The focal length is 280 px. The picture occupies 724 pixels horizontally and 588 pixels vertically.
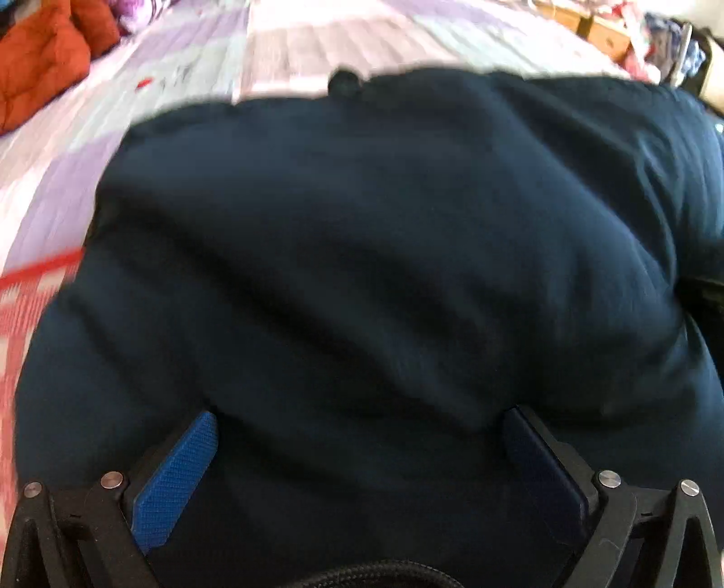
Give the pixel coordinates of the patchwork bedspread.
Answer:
[190, 91]

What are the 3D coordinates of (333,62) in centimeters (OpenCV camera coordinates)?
(-6.3, -65.9, 57.2)

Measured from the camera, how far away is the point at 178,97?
1.747ft

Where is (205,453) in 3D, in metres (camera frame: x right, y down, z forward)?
(-0.054, 0.052, 0.083)

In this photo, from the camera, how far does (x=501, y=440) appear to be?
0.09 meters

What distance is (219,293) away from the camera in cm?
10.0

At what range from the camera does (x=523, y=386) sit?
0.10m

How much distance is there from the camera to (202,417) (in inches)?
3.42

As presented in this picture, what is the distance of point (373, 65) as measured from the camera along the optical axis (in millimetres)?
558

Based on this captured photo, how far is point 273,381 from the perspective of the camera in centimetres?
9.7

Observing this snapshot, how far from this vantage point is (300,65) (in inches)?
22.29
